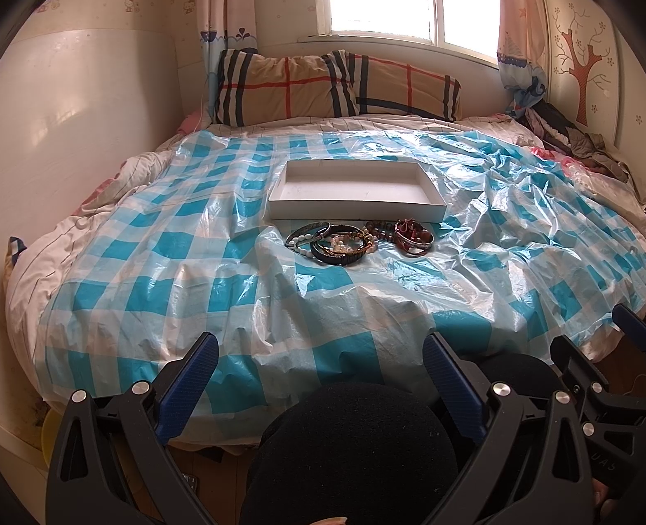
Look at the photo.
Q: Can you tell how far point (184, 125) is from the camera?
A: Roughly 90.8 centimetres.
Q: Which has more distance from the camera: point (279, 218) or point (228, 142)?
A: Point (228, 142).
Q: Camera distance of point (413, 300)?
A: Roughly 21.5 centimetres.
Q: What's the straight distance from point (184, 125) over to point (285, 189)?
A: Roughly 84.0 centimetres.
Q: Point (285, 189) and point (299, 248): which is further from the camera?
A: Point (285, 189).
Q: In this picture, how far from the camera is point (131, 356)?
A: Roughly 19.6 centimetres.
